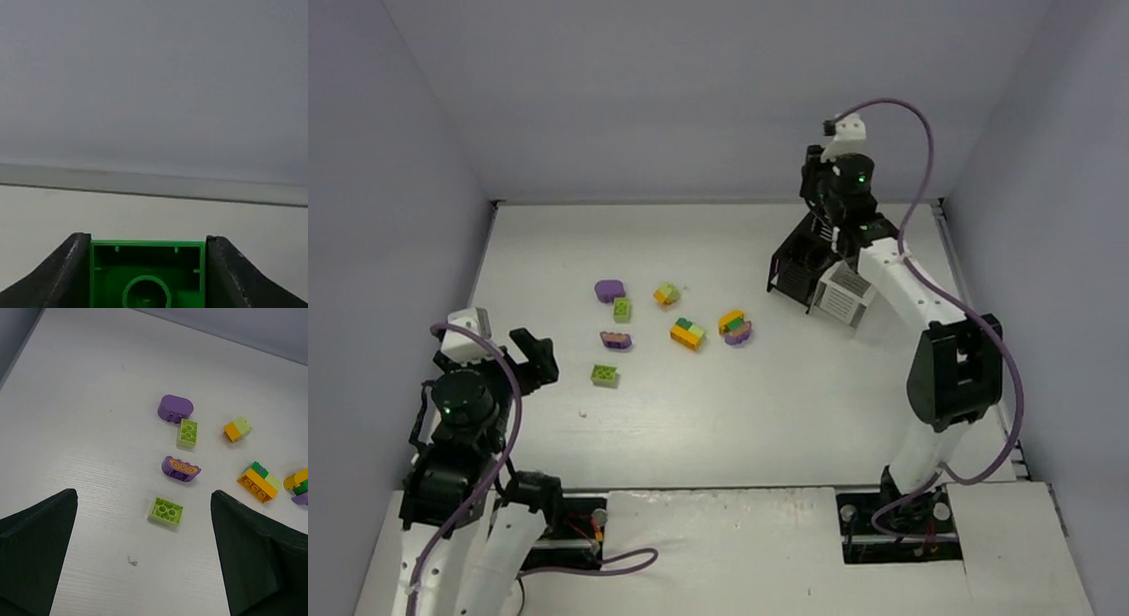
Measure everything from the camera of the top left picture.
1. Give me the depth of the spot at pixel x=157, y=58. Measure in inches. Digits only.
15.4
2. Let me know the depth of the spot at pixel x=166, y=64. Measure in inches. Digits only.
15.6
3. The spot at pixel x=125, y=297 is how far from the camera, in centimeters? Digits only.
13.2
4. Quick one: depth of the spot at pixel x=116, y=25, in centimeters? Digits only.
37.0
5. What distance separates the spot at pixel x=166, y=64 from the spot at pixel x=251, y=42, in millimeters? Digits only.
66
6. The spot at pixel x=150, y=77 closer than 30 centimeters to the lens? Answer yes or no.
no
